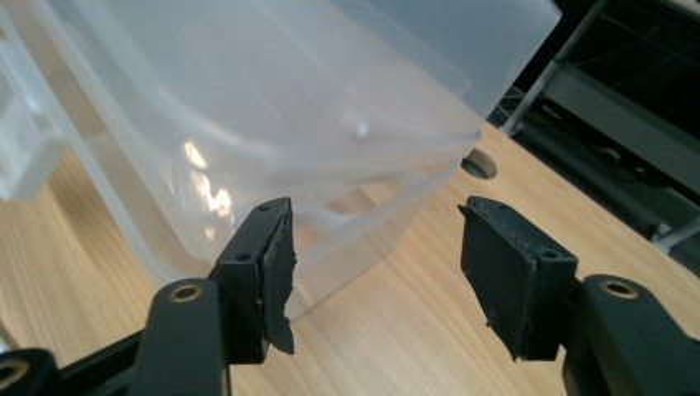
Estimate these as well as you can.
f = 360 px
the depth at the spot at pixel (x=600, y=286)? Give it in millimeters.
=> 64 millimeters.
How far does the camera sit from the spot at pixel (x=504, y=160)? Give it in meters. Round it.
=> 0.41 meters.
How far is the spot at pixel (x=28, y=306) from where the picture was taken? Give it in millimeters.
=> 198 millimeters.
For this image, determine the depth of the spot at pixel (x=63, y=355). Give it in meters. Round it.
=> 0.19 meters.
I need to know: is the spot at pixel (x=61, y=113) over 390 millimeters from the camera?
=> Nope.
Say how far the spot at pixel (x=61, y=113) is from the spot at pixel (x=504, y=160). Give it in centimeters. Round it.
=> 39 centimeters.
